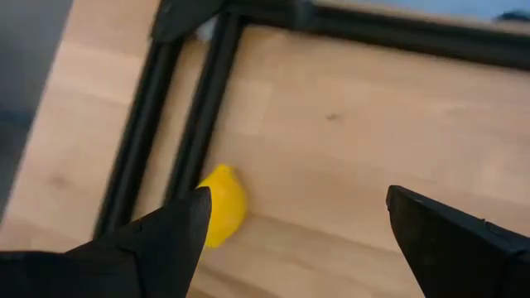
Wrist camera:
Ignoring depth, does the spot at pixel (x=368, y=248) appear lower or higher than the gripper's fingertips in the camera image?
lower
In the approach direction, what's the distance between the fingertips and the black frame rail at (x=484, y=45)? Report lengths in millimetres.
112 millimetres
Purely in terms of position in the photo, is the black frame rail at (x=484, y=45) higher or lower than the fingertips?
higher
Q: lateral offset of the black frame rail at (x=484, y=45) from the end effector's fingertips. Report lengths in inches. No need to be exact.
6 inches right
